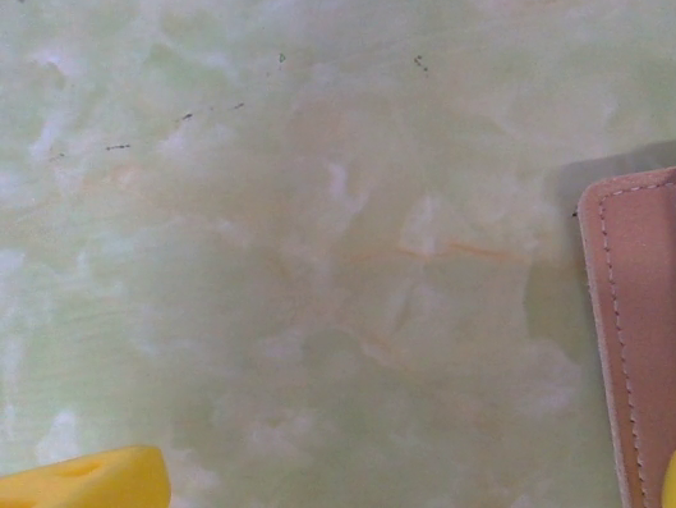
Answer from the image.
Prompt: Q: lateral offset of the brown card holder at (629, 214) from the end effector's fingertips.
A) left 1.6 inches
B) right 1.6 inches
Response: B) right 1.6 inches

Prompt: From the gripper's perspective, how far above or below its aim is the brown card holder at (629, 214)?
A) up 1.5 inches
B) down 1.5 inches
Response: A) up 1.5 inches

Prompt: How much more must the gripper move forward for its fingers to be level with the brown card holder at (629, 214)?
Response: 0.9 inches

